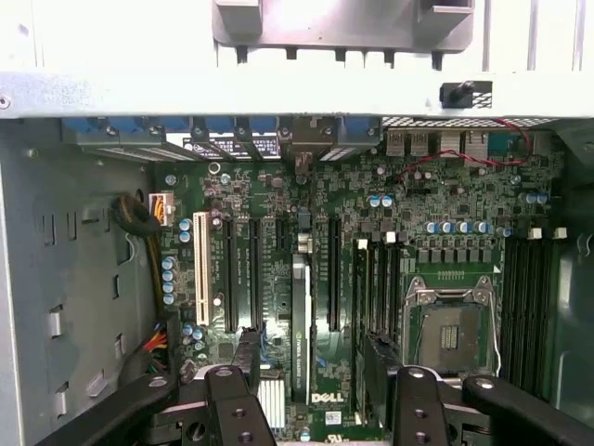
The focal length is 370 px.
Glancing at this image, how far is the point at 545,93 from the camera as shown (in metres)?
0.134

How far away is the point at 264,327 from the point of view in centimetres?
29.3

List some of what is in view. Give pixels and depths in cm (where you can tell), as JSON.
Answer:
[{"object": "motherboard", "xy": [446, 204], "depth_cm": 28.8}, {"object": "gpu", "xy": [300, 315]}, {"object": "processor socket", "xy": [452, 325], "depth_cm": 29.7}]

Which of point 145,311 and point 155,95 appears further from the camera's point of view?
point 145,311

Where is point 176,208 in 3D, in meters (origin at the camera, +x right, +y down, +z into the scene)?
(-0.092, -0.014, 0.281)

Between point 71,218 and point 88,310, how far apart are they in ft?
0.169

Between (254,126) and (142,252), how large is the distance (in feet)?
0.514

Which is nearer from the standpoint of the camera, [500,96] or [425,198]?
[500,96]

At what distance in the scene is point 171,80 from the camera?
12.8cm

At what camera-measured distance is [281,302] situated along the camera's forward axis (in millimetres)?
291

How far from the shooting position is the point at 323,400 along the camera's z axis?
0.988ft

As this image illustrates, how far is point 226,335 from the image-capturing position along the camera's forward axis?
0.961ft

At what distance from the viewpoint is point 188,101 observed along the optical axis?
0.130m

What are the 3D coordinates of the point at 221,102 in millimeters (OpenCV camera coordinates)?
(-27, -44, 130)

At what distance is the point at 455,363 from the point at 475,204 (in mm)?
131

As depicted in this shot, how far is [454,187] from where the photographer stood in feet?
0.939

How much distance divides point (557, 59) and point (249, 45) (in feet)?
0.837

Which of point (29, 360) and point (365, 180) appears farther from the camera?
point (365, 180)
